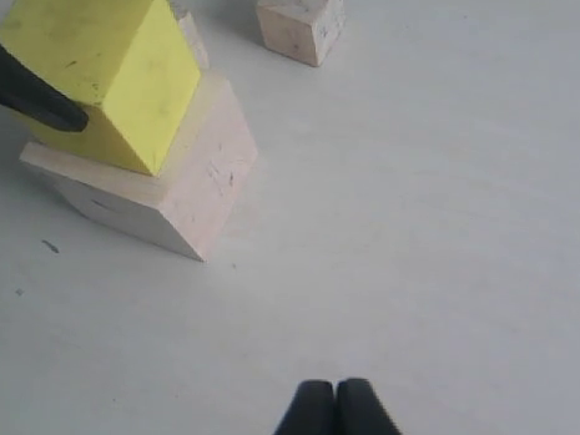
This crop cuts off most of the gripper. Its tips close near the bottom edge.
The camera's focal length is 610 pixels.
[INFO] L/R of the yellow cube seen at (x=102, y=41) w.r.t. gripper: Left.
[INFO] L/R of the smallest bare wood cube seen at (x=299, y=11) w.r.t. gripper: Left.
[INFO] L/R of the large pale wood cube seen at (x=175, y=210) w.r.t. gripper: Left.
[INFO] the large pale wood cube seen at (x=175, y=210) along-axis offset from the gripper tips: 19.6cm.
